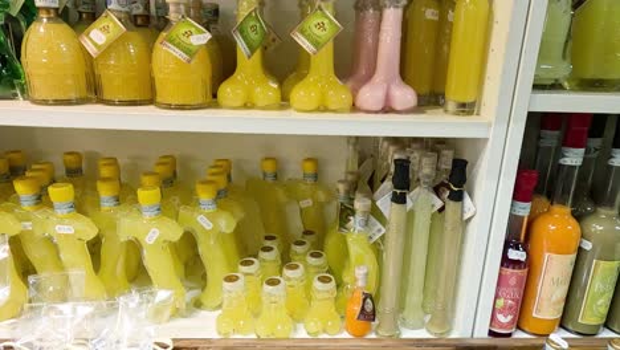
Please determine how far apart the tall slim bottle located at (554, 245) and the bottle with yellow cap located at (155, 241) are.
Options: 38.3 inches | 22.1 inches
22.1 inches
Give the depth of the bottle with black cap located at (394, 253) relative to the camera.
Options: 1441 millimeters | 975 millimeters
975 millimeters
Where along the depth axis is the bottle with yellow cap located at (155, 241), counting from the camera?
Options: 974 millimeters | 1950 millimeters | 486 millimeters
974 millimeters
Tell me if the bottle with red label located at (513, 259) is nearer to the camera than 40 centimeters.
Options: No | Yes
No
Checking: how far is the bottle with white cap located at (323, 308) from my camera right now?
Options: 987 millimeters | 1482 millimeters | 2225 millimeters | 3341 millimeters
987 millimeters
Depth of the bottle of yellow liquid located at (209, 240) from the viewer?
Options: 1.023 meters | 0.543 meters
1.023 meters
